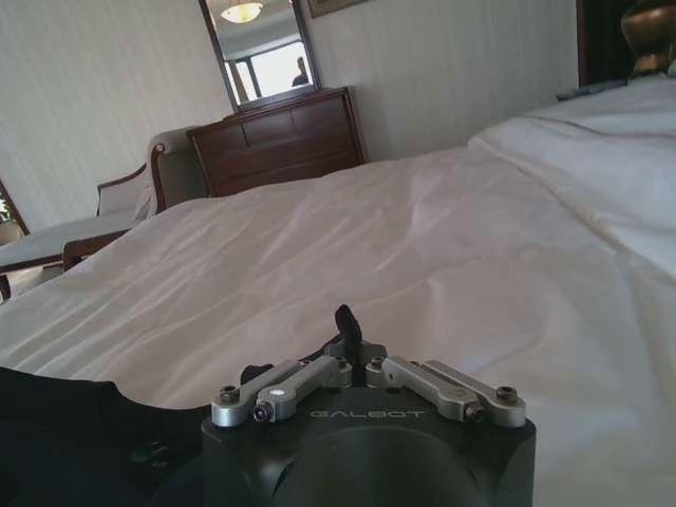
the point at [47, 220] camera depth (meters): 3.798
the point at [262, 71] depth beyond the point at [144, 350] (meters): 2.578
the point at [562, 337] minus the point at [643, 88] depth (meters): -0.617
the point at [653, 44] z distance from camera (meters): 1.684
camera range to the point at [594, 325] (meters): 0.361
